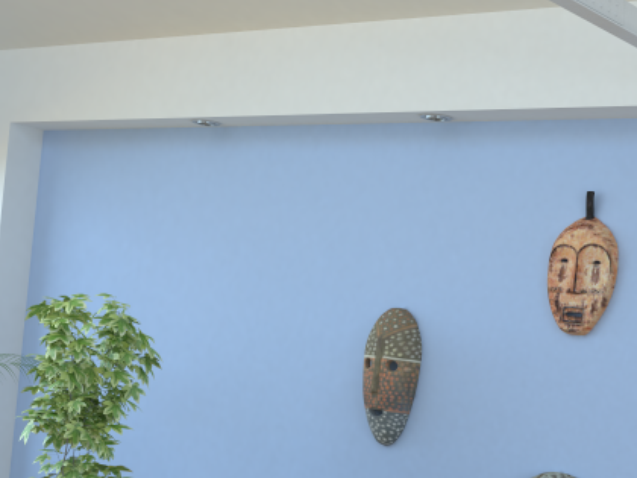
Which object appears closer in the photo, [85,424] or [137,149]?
[85,424]

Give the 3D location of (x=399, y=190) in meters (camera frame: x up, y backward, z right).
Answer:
(0.19, -5.30, 0.32)

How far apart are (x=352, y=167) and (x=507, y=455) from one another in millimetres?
1360

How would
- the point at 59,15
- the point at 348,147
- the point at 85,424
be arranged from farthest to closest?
the point at 59,15, the point at 348,147, the point at 85,424

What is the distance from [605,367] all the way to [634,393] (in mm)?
142

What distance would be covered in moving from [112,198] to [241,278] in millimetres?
922

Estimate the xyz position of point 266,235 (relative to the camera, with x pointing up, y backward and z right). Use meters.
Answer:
(0.01, -5.72, -0.22)

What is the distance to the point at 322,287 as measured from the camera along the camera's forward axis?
18.0 feet

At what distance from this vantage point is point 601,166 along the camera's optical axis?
4.75 m

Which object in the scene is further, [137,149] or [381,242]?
[137,149]

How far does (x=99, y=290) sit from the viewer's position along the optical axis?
20.8 feet

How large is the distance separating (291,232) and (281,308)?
0.32 m

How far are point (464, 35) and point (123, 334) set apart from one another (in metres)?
1.63

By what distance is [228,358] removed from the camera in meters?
5.77

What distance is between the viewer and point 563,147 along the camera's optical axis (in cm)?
486

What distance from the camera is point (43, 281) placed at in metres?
6.60

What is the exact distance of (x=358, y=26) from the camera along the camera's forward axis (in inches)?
208

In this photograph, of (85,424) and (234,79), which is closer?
(85,424)

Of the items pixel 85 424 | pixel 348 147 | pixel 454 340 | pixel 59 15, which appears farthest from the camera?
pixel 59 15

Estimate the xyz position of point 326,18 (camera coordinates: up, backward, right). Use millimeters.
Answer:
(849, -5339, 35)

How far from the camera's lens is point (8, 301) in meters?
6.57

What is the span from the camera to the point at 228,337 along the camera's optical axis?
578cm

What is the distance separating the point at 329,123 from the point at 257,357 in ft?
3.34
